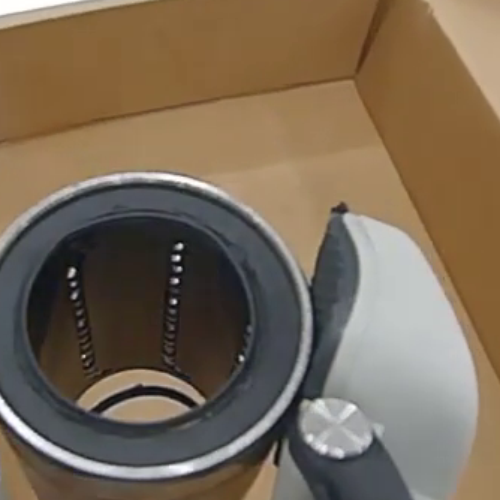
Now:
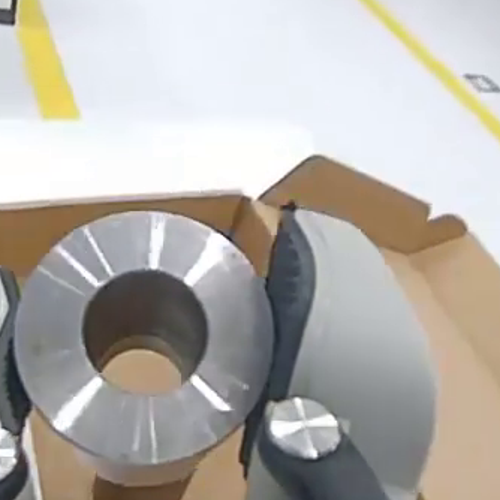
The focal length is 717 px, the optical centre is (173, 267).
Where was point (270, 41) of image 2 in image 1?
out of view
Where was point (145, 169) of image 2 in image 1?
out of view
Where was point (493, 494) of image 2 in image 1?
out of view
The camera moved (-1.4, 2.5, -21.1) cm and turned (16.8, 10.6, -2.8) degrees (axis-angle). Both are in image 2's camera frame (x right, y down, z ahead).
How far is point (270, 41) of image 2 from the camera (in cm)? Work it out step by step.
Same point in image 1: out of view, so can't triangulate
Estimated depth ≈ 213.7 cm
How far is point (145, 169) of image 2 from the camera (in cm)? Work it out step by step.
Same point in image 1: out of view, so can't triangulate
Estimated depth ≈ 64.1 cm
